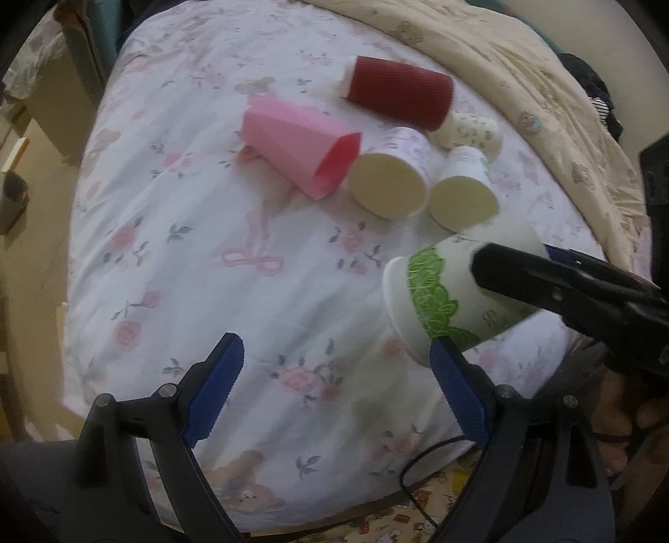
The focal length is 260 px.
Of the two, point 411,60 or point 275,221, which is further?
point 411,60

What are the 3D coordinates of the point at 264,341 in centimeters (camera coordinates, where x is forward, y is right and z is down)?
(17.3, -5.0, 5.2)

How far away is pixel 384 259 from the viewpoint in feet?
0.730

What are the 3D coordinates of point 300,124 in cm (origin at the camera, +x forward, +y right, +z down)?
(17.0, -2.6, -10.7)

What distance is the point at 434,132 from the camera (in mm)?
279

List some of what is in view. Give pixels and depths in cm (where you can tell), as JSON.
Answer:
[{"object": "pink faceted cup", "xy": [301, 150], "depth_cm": 17.2}, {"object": "dark red ribbed cup", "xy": [402, 92], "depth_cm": 23.3}, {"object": "green lace band", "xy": [435, 293]}, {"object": "floral bedsheet", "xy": [188, 251], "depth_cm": 17.3}, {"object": "green-print cup", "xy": [464, 192], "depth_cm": 20.2}, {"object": "beige quilt", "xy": [523, 84]}]

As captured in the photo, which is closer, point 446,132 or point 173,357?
point 173,357

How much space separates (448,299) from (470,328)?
0.018 meters

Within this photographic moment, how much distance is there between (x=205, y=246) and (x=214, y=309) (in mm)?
49

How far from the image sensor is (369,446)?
159 mm

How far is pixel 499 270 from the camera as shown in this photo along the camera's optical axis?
86mm

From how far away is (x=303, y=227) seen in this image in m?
0.211

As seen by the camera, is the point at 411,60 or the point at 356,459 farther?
the point at 411,60

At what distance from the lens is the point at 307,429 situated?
0.156m

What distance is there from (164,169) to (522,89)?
0.598 metres

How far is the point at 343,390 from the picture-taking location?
0.574 ft

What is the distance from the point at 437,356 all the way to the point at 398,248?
0.457 feet

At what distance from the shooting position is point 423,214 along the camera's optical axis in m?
0.245
